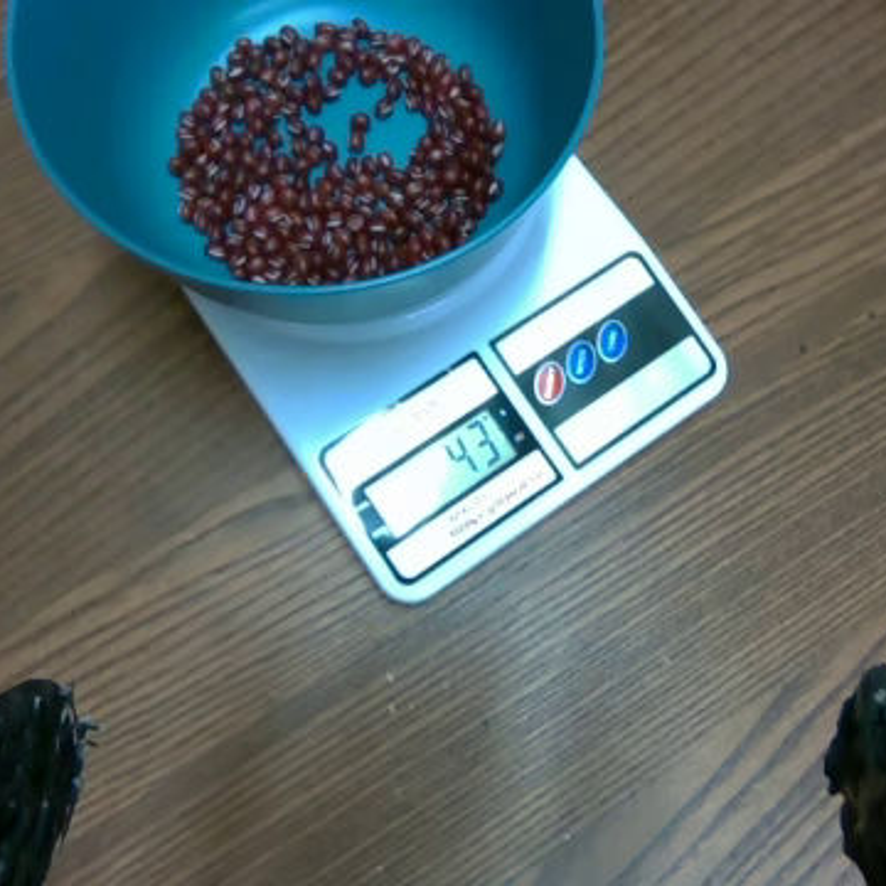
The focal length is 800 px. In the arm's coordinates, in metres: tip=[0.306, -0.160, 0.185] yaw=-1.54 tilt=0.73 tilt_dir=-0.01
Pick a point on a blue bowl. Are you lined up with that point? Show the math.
Blue bowl: at (111, 60)
Where the gripper would land if lowered straight down: (442, 689)
Error right in the picture ≈ -0.110 m
Error up in the picture ≈ 0.192 m
Picture right, in the arm's axes = (cos(yaw), sin(yaw)) = (cos(-1.54), sin(-1.54)) = (0.031, -1.000)
Picture up, in the arm's axes = (-sin(yaw), cos(yaw)) = (1.000, 0.031)
Move = error right × picture right + error up × picture up = -0.110 × (0.031, -1.000) + 0.192 × (1.000, 0.031) = (0.189, 0.116) m
Target = tip + move = (0.306, -0.160) + (0.189, 0.116) = (0.495, -0.044) m
Distance to move = √(0.189² + 0.116²) = 0.222 m
Lined up (within 0.02 m)? 0.222 ≥ 0.02, so no
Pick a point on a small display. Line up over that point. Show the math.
Small display: at (468, 454)
Where the gripper would land if lowered straight down: (442, 689)
Error right in the picture ≈ 0.007 m
Error up in the picture ≈ 0.080 m
Picture right, in the arm's axes = (cos(yaw), sin(yaw)) = (cos(-1.54), sin(-1.54)) = (0.031, -1.000)
Picture up, in the arm's axes = (-sin(yaw), cos(yaw)) = (1.000, 0.031)
Move = error right × picture right + error up × picture up = 0.007 × (0.031, -1.000) + 0.080 × (1.000, 0.031) = (0.080, -0.005) m
Target = tip + move = (0.306, -0.160) + (0.080, -0.005) = (0.386, -0.165) m
Distance to move = √(0.080² + (-0.005)²) = 0.080 m
Already lined up (within 0.02 m)? 0.080 ≥ 0.02, so no
